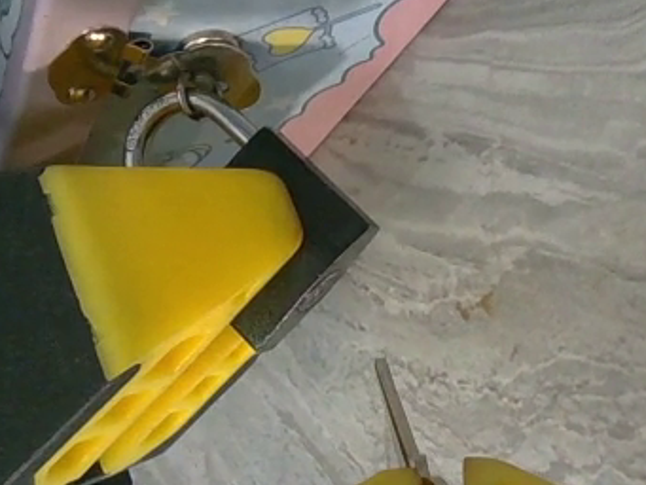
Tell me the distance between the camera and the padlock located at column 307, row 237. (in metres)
It's about 0.134 m away.

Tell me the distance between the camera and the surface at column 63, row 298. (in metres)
It's about 0.118 m away.

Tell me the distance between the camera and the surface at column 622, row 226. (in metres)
It's about 0.117 m away.

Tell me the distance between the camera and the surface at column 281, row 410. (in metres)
It's about 0.229 m away.

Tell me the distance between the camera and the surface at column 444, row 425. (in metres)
It's about 0.162 m away.

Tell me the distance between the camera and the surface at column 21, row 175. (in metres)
It's about 0.122 m away.

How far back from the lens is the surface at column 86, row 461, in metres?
Close to 0.137 m.

